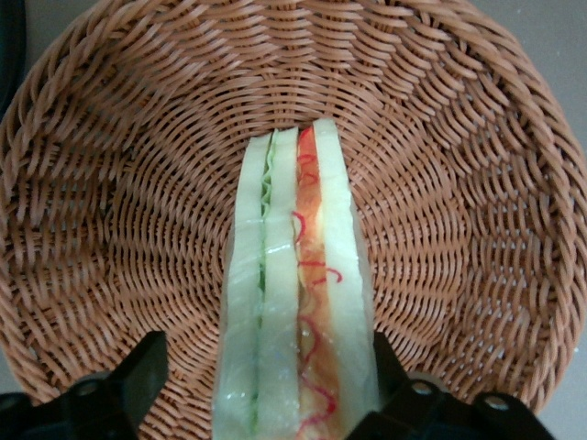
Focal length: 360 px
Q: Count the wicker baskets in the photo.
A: One basket
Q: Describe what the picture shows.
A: A wrapped sandwich with white bread and green and orange-red fillings lies in a round brown wicker basket, with two black gripper fingers at the bottom edge.
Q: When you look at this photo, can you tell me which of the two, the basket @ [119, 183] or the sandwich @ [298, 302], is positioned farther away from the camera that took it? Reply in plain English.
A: That's the basket.
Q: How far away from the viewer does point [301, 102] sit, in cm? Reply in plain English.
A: Depth: 19.7 centimeters.
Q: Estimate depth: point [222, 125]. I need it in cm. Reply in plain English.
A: 19.9 centimeters, roughly.
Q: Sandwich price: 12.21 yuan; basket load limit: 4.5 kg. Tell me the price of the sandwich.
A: The sandwich costs 12.21 yuan.
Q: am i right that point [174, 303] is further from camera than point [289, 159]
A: yes
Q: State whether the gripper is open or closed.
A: It is open
